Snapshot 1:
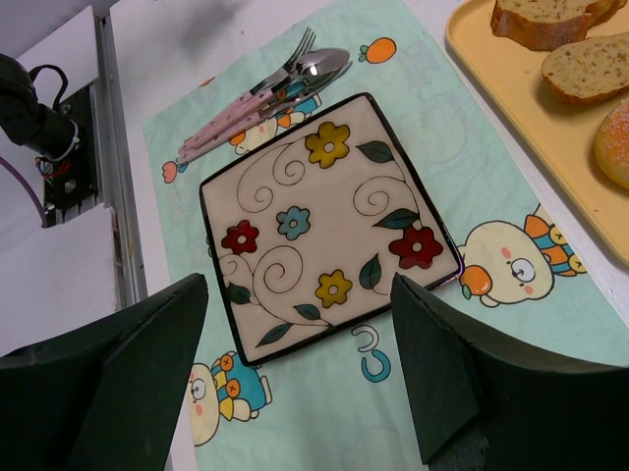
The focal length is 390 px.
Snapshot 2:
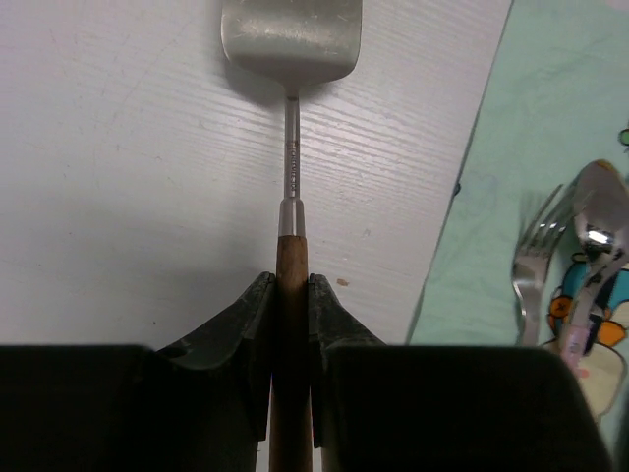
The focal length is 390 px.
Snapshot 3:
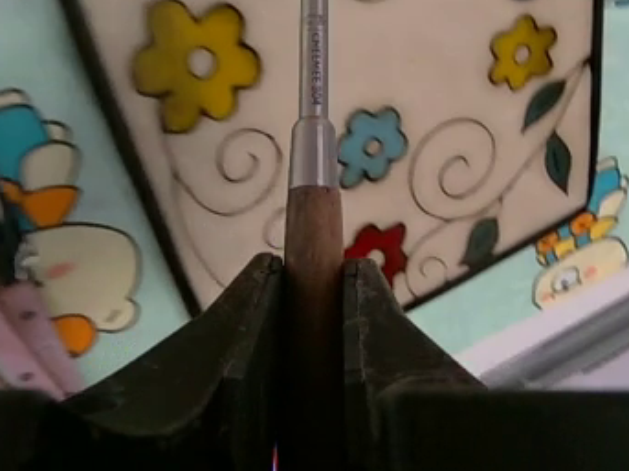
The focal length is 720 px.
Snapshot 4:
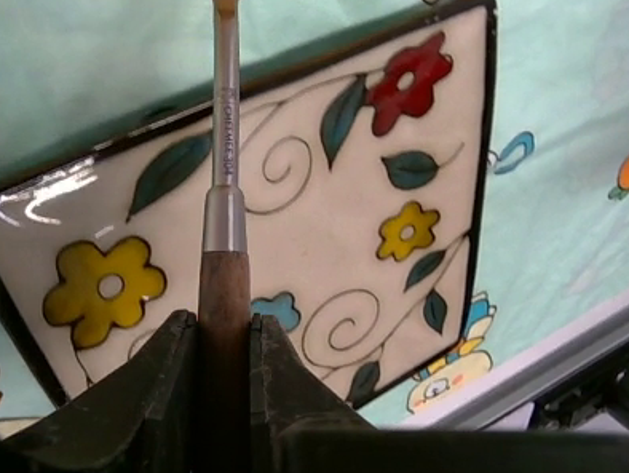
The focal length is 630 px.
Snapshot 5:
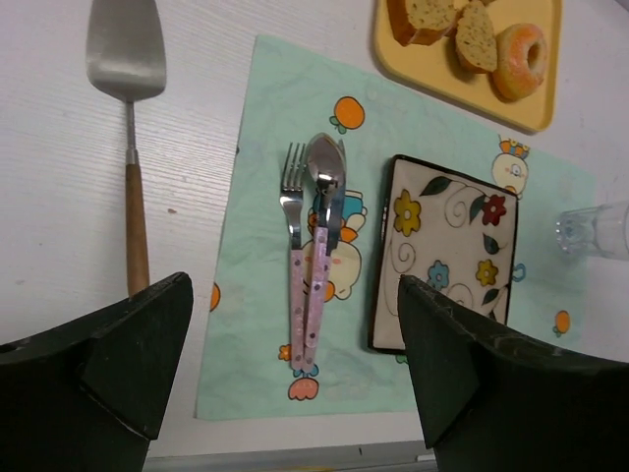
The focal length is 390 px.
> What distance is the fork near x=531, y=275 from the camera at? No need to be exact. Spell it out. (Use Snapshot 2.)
twenty-two centimetres
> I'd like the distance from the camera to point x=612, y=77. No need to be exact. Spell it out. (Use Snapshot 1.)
twenty-nine centimetres
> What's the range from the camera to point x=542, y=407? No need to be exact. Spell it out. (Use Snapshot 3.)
three centimetres
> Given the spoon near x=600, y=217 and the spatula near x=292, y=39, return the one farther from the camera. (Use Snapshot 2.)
the spoon
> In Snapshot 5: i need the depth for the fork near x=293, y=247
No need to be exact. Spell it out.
thirty-seven centimetres
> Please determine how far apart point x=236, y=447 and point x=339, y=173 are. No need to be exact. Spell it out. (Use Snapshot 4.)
sixteen centimetres
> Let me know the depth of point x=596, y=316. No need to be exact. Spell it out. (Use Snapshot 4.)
fifty-one centimetres
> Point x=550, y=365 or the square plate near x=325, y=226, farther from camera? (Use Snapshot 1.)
the square plate near x=325, y=226
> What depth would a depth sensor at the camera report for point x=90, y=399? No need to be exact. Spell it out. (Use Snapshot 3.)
eight centimetres
